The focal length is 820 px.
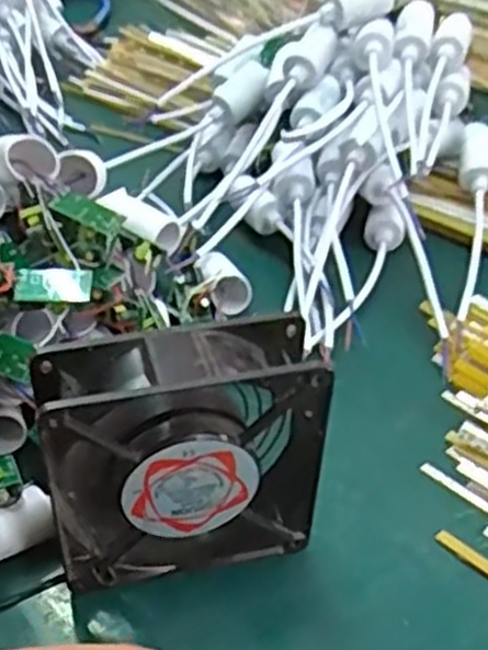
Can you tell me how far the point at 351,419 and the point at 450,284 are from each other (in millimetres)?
141

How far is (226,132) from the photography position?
2.217 ft

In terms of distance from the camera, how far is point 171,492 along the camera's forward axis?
0.34 meters

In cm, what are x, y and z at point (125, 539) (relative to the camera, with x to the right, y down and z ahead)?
(-5.4, 9.8, 35.9)

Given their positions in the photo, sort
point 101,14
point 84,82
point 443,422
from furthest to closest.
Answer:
point 101,14, point 84,82, point 443,422

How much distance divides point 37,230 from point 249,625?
230 millimetres

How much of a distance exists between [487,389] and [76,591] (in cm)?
25.6

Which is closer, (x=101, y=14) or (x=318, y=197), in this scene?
(x=318, y=197)

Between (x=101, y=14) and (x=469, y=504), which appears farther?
(x=101, y=14)

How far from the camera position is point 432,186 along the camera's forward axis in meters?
0.65

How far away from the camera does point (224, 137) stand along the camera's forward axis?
679 mm

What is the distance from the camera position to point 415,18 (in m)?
0.66

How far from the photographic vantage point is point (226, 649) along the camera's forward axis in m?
0.34

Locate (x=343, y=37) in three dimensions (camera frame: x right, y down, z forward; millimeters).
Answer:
(72, -208, 648)

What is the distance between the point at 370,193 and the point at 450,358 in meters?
0.15

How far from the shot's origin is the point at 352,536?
404 mm

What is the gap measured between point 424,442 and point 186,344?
0.623 feet

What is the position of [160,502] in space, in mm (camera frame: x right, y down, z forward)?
(-36, 77, 346)

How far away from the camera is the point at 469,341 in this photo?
513 mm

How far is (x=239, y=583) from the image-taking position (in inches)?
14.70

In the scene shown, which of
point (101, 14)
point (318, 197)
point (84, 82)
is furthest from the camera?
point (101, 14)

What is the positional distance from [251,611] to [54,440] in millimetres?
126

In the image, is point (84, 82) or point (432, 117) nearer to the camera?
point (432, 117)
